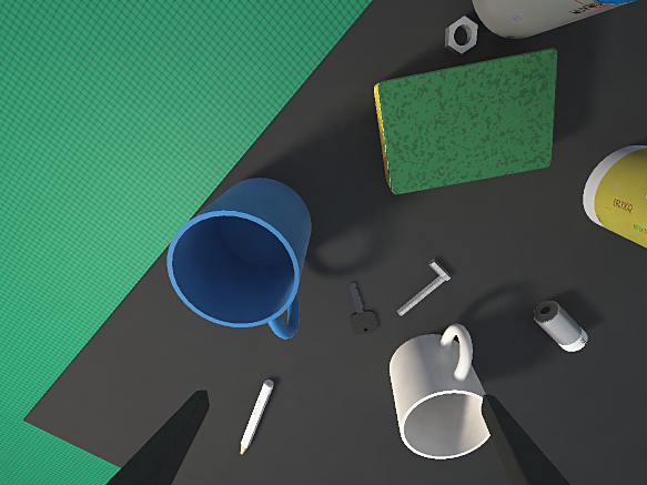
(1) How big is the gap between the gripper tips and the pencil in m? Just the number.
Solution: 0.299
(2) How big is the gap between the gripper tips and the nut in m? Just the number.
Solution: 0.252
(3) How big is the gap between the gripper tips and the key at (x=361, y=315) in m? Just the number.
Solution: 0.216
(4) How big is the gap between the gripper tips and the battery in m? Just the number.
Solution: 0.279
(5) How big is the gap between the gripper tips and the sponge in m? Just the number.
Solution: 0.199
